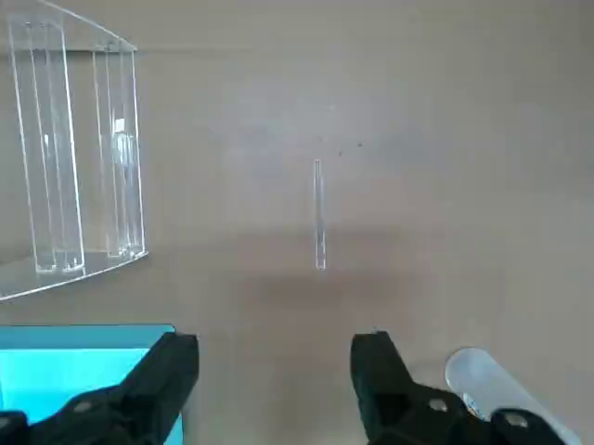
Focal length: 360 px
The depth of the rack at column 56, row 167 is 54.8 centimetres.
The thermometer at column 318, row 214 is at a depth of 56.8 centimetres.
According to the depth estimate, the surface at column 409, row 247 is 57.8 centimetres from the camera.
